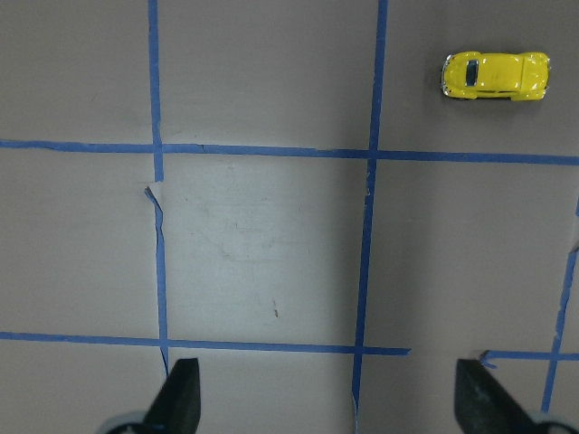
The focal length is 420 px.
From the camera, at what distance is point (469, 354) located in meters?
0.518

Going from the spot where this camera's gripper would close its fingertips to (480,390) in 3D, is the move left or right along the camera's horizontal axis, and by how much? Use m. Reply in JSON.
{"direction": "right", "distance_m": 0.044}

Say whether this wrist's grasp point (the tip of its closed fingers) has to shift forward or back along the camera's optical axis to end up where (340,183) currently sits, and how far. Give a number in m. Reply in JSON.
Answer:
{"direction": "forward", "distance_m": 0.317}

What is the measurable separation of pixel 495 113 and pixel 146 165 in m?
0.393

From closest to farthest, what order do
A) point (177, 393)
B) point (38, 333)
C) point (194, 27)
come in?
point (177, 393) < point (194, 27) < point (38, 333)

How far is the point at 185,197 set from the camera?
0.484m

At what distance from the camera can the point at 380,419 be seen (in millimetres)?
538

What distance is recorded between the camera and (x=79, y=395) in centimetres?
53.9

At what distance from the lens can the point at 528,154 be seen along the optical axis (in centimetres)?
46.8

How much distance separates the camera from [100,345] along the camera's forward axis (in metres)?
0.524

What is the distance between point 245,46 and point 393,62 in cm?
15.9

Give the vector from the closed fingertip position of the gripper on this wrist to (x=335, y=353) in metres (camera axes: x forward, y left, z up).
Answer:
(0.360, -0.041, -0.109)

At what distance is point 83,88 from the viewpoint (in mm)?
461

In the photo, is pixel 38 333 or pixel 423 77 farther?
pixel 38 333

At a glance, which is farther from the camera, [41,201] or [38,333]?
[38,333]

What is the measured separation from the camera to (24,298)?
0.513m

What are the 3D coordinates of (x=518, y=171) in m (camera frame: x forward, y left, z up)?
(0.472, -0.255, 0.053)

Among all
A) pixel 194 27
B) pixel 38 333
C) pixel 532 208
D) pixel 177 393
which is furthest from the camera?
pixel 38 333

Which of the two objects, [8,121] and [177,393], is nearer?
[177,393]

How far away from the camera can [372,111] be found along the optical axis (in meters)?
0.461

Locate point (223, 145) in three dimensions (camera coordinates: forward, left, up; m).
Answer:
(0.471, 0.076, 0.083)

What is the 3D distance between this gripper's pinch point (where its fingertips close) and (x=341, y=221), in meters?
0.334

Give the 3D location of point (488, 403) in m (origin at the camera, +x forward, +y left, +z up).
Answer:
(0.120, -0.056, -0.053)

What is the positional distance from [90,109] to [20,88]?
8.0cm

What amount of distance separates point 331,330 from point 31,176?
1.300 ft

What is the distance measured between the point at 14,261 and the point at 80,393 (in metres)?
0.187

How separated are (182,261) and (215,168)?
0.391 ft
